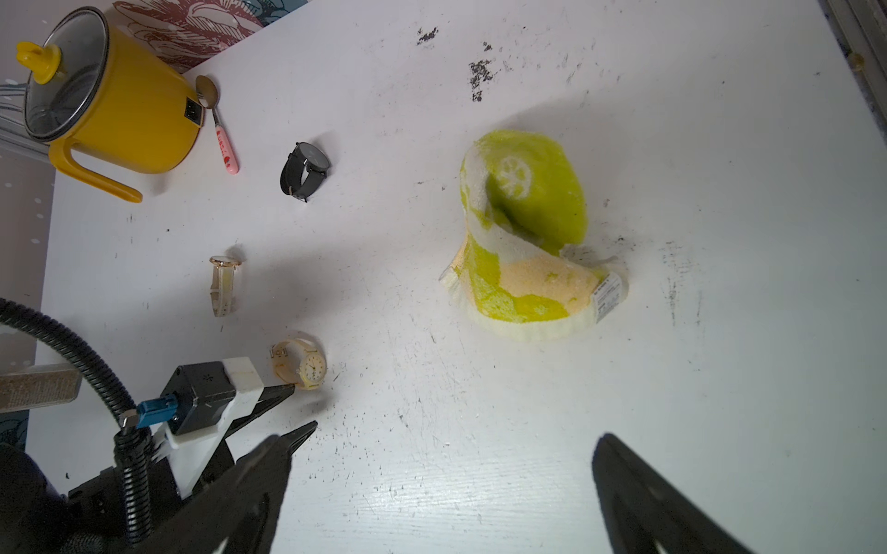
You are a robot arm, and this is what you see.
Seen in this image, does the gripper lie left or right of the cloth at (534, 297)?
left
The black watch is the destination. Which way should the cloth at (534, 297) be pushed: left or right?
left
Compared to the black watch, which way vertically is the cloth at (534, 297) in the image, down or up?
down
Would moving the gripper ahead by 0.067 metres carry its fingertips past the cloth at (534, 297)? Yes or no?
no
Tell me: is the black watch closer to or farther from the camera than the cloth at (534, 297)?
farther
